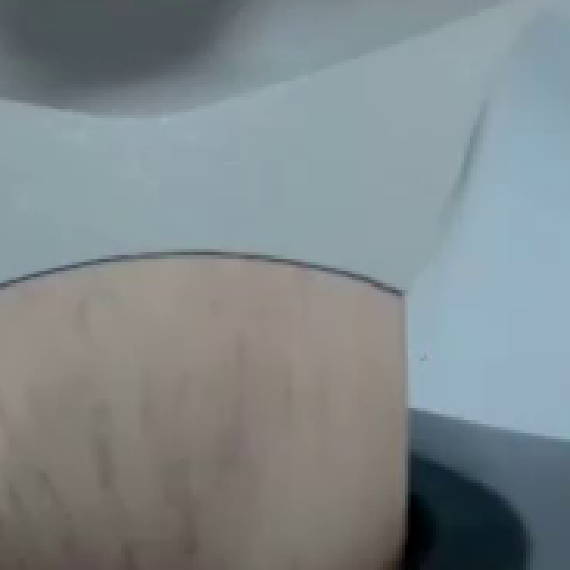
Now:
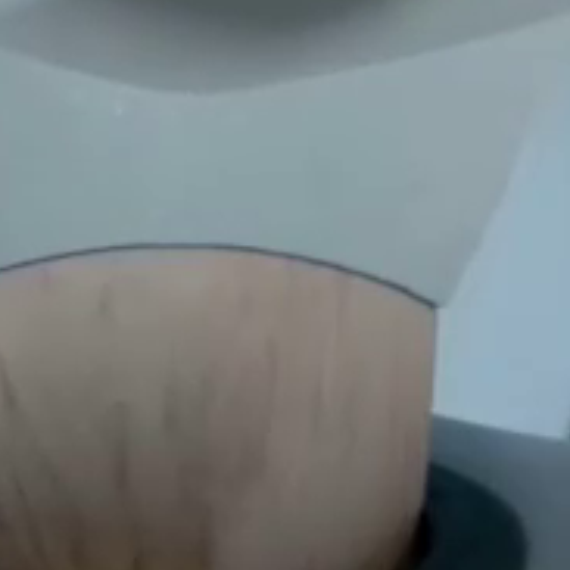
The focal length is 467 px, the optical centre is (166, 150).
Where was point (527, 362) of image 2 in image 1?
[546, 325]
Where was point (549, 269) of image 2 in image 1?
[557, 233]
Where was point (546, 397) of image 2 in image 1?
[568, 359]
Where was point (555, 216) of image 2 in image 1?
[558, 183]
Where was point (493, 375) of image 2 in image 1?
[514, 339]
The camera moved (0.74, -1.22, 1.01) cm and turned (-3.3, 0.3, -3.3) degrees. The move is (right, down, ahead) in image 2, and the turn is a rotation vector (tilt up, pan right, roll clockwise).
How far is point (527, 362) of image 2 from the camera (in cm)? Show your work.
Match in image 1: (546, 325)
Lens distortion: too large to triangulate
Estimated depth ≈ 14.6 cm
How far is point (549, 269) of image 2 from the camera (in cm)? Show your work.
Match in image 1: (557, 233)
Lens distortion: too large to triangulate
Estimated depth ≈ 14.9 cm
